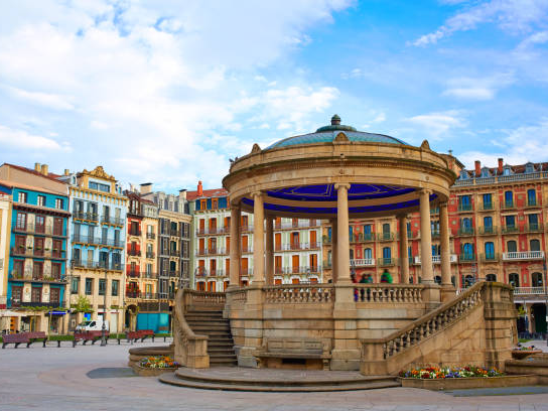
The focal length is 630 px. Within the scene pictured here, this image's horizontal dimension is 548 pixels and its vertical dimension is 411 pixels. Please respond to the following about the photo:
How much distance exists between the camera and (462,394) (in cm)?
1549

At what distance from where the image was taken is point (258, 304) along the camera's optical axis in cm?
2162

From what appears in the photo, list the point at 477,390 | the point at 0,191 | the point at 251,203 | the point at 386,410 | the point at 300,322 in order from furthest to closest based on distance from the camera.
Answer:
1. the point at 0,191
2. the point at 251,203
3. the point at 300,322
4. the point at 477,390
5. the point at 386,410

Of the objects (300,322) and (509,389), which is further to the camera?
(300,322)

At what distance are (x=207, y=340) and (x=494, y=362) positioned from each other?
29.6 feet

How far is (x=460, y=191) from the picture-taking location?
2906 inches

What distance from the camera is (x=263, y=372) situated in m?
19.3

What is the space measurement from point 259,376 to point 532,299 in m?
57.4

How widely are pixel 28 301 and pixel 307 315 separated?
183 feet

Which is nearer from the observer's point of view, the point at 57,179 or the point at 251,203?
the point at 251,203

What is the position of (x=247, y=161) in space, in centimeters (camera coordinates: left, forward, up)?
(98, 2299, 161)

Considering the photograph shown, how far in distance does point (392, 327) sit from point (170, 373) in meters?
7.33

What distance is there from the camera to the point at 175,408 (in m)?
13.3

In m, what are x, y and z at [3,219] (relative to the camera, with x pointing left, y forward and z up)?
(28.60, 65.84, -1.44)

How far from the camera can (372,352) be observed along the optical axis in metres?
17.9

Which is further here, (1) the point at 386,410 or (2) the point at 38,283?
(2) the point at 38,283

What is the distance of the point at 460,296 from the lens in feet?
62.6

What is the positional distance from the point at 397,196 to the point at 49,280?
180 feet

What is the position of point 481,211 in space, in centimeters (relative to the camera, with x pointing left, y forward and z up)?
(-2372, 7241, -63)

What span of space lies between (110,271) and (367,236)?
32.6 meters

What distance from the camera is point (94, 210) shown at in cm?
7777

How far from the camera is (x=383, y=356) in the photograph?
59.2 ft

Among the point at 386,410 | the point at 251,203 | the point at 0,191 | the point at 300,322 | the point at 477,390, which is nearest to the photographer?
the point at 386,410
